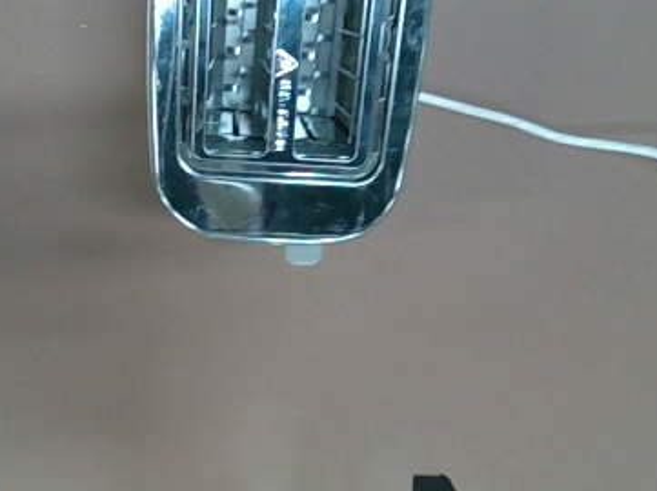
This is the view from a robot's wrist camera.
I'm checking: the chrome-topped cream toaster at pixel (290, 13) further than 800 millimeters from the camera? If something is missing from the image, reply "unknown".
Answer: No
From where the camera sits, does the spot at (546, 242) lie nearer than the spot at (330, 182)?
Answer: No
